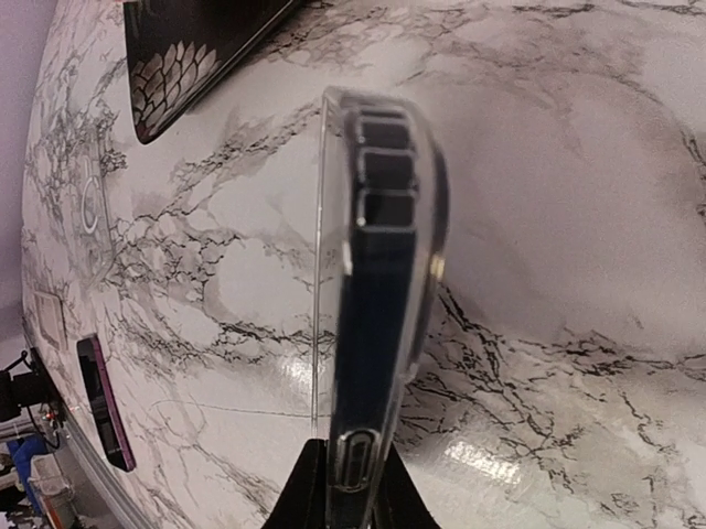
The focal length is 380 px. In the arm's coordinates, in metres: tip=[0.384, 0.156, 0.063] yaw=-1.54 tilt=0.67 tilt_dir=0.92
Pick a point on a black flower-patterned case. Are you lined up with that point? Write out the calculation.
Black flower-patterned case: pixel (184, 43)
Where the gripper would land if lowered straight down: (421, 387)
Error right in the image ≈ -0.142 m
Error up in the image ≈ 0.184 m
Image right, in the arm's axes = (cos(yaw), sin(yaw)) = (cos(-1.54), sin(-1.54)) = (0.031, -1.000)
Image up, in the arm's axes = (-sin(yaw), cos(yaw)) = (1.000, 0.031)
Move = error right × image right + error up × image up = -0.142 × (0.031, -1.000) + 0.184 × (1.000, 0.031) = (0.180, 0.148) m
Target = tip + move = (0.384, 0.156) + (0.180, 0.148) = (0.564, 0.304) m
Length of the move = √(0.180² + 0.148²) = 0.233 m
Lined up (within 0.02 m)? 0.233 ≥ 0.02, so no
